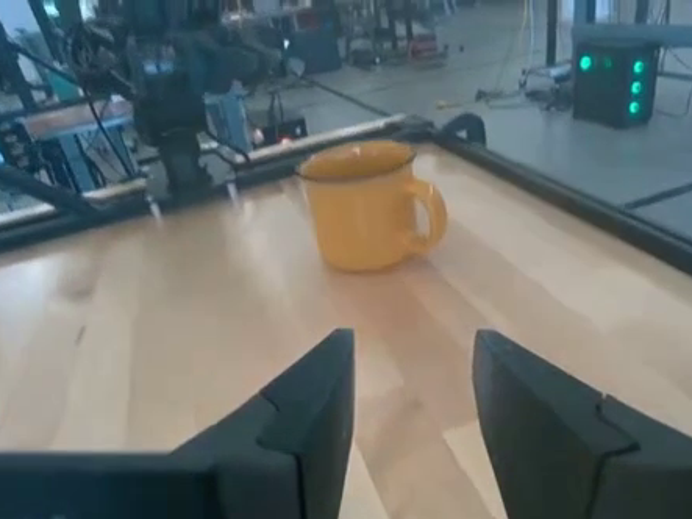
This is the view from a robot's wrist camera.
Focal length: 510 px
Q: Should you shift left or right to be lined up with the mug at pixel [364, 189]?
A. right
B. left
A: B
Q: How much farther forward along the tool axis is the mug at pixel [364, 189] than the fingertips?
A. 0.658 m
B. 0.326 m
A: B
